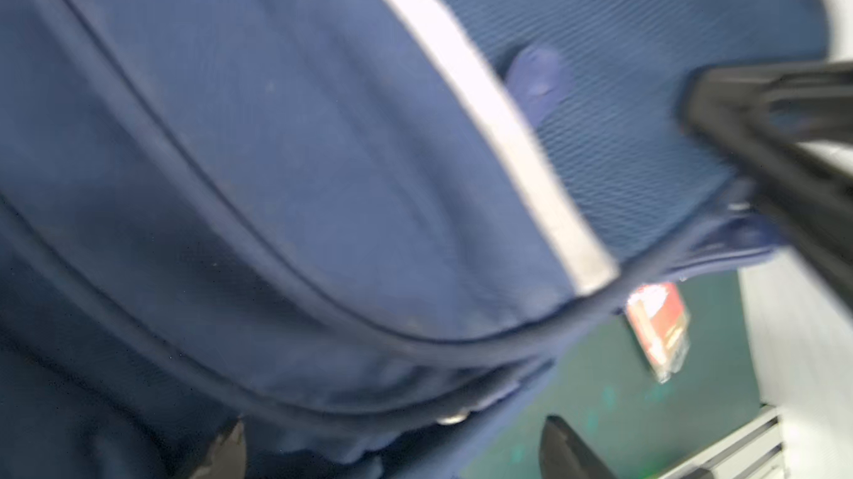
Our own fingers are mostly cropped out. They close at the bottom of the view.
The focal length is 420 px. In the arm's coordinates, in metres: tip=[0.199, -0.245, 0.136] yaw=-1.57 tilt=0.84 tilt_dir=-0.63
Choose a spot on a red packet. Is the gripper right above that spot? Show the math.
Red packet: at (658, 325)
Going straight down, the gripper lands at: (239, 368)
Error right in the picture ≈ 0.372 m
Error up in the picture ≈ 0.000 m
Picture right, in the arm's axes = (cos(yaw), sin(yaw)) = (cos(-1.57), sin(-1.57)) = (0.001, -1.000)
Picture up, in the arm's axes = (-sin(yaw), cos(yaw)) = (1.000, 0.001)
Move = error right × picture right + error up × picture up = 0.372 × (0.001, -1.000) + 0.000 × (1.000, 0.001) = (0.000, -0.372) m
New position = tip + move = (0.199, -0.245) + (0.000, -0.372) = (0.199, -0.617) m
Distance to move = √(0.000² + (-0.372)²) = 0.372 m
Lined up (within 0.02 m)? 0.372 ≥ 0.02, so no
